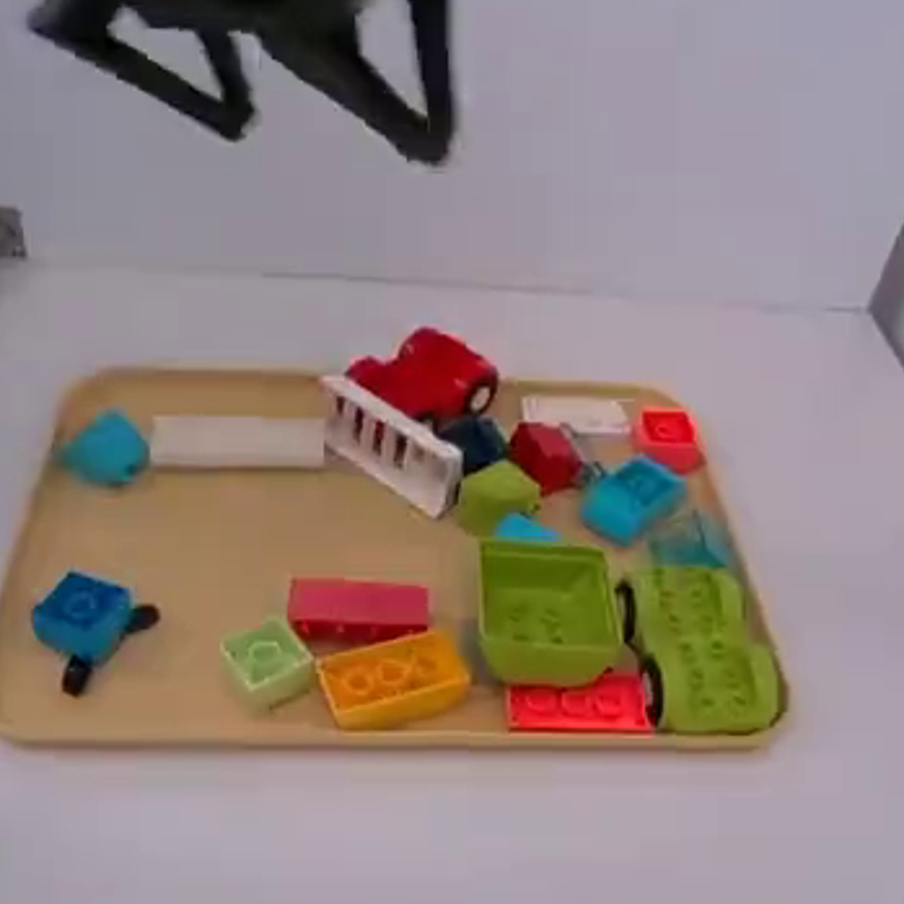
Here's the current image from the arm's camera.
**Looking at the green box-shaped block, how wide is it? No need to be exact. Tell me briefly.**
Approximately 63 millimetres.

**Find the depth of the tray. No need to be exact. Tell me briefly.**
Estimated at 442 millimetres.

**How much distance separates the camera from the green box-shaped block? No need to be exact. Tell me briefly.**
488 millimetres or so.

